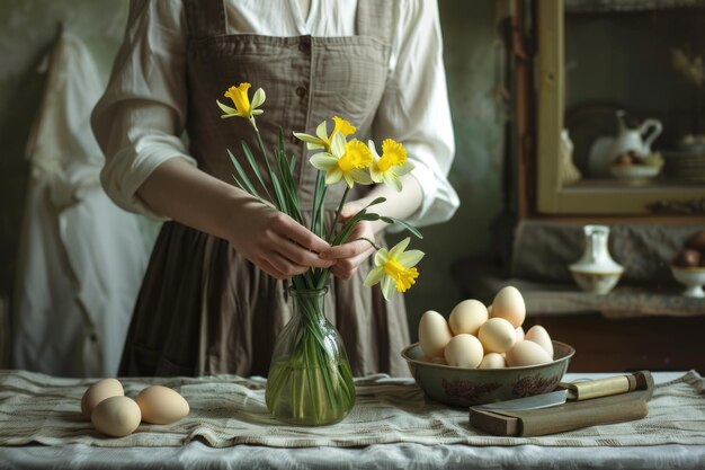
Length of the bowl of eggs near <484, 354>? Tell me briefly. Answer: 0.21 meters or so.
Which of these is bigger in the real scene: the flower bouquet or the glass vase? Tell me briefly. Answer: The flower bouquet, by longest dimension.
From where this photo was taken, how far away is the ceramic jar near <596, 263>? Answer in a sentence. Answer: I'd say 2.78 meters.
